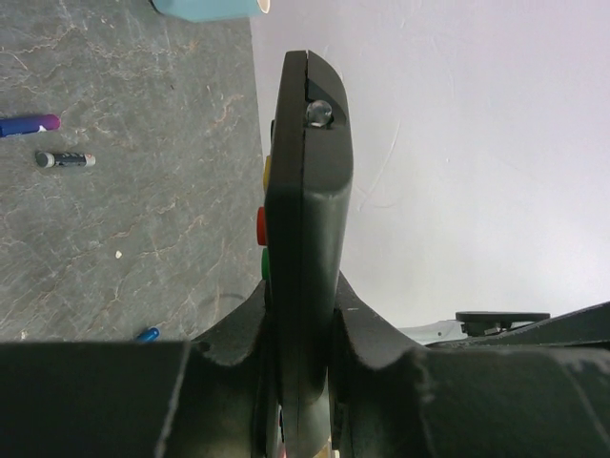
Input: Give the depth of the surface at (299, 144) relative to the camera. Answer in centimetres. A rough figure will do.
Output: 7
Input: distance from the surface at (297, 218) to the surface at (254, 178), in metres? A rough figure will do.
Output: 0.65
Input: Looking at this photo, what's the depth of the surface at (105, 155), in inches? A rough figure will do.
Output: 12
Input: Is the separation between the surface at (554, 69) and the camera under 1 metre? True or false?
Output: true
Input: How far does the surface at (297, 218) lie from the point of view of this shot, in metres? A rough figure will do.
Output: 0.06
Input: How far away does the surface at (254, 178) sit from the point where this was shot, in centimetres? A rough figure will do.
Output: 70
